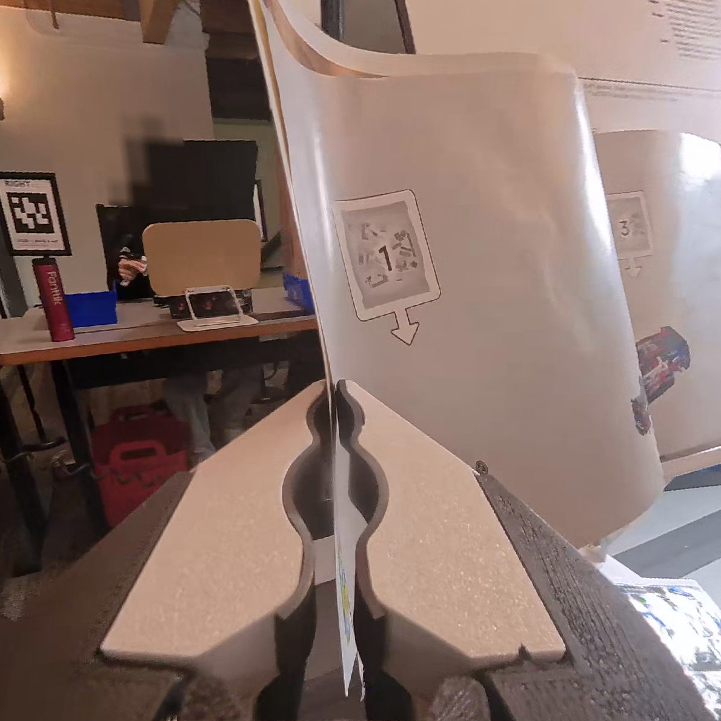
Given the spot at pixel (23, 455) and the spot at pixel (694, 318), return the one farther from the camera.
Answer: The spot at pixel (23, 455)
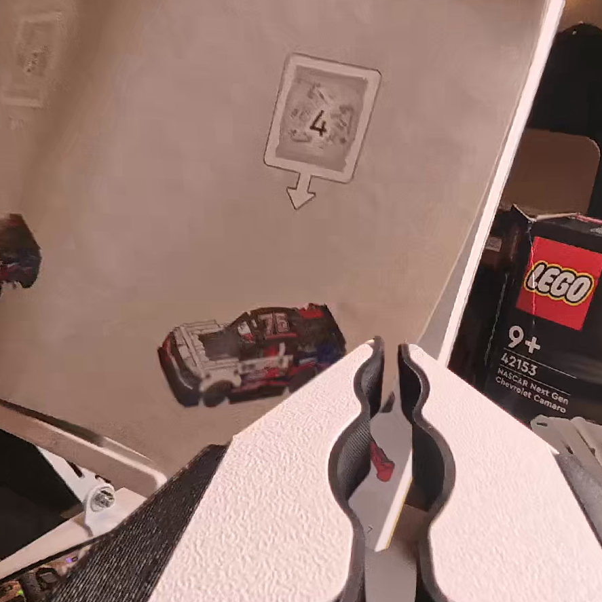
Given the spot at pixel (427, 153) and the spot at pixel (509, 573), return the one farther from the camera.
Answer: The spot at pixel (427, 153)
